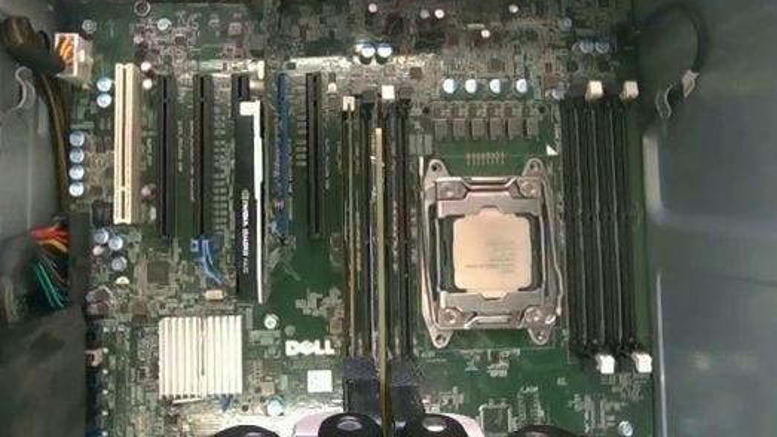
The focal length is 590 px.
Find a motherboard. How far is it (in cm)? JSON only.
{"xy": [244, 251], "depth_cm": 25.5}
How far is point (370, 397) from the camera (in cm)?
14.0
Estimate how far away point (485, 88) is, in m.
0.334
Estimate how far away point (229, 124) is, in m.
0.328
